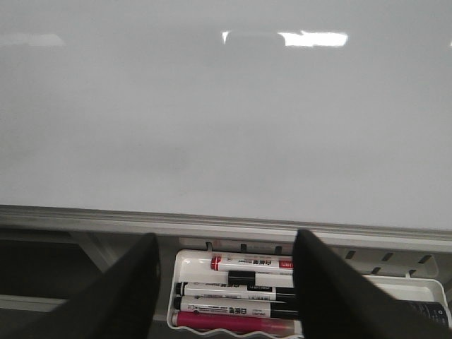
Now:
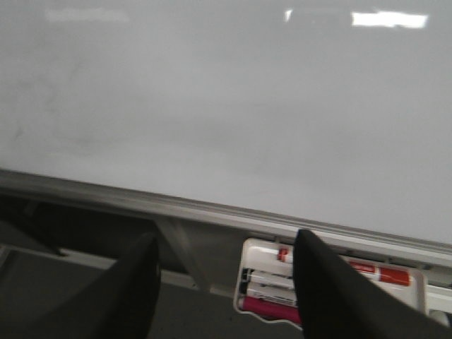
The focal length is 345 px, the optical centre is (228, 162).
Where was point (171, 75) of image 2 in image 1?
[77, 82]
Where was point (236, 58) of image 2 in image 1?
[142, 62]
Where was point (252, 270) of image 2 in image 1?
[185, 283]
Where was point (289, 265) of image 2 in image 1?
[222, 273]
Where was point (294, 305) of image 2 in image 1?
[228, 312]
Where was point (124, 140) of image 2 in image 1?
[31, 154]
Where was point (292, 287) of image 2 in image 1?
[227, 294]
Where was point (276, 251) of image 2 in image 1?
[209, 260]
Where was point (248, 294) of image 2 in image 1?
[182, 309]
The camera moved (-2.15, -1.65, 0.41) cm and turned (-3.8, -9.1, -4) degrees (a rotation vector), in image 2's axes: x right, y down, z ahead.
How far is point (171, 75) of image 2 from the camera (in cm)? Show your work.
Match in image 1: (77, 82)
Lens distortion: small
Corrected for the turn = (77, 82) rotated by (3.8, 9.1, 4) degrees = (143, 54)
Disparity in x = 143 - 171 = -28 px
Pixels from centre = 143 - 228 = -85 px
Depth = (focal length * move right - pixels from centre * move ahead) / disparity = (345 * (-2.15) - (-85) * 0.41) / (-28) = (-741.75 - (-34.85)) / (-28) = -706.9 / (-28) = 25.2 cm
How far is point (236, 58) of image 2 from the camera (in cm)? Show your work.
Match in image 1: (142, 62)
Lens distortion: small
Corrected for the turn = (142, 62) rotated by (3.8, 9.1, 4) degrees = (205, 36)
Disparity in x = 205 - 236 = -31 px
Pixels from centre = 205 - 228 = -23 px
Depth = (focal length * move right - pixels from centre * move ahead) / disparity = (345 * (-2.15) - (-23) * 0.41) / (-31) = (-741.75 - (-9.43)) / (-31) = -732.32 / (-31) = 23.6 cm
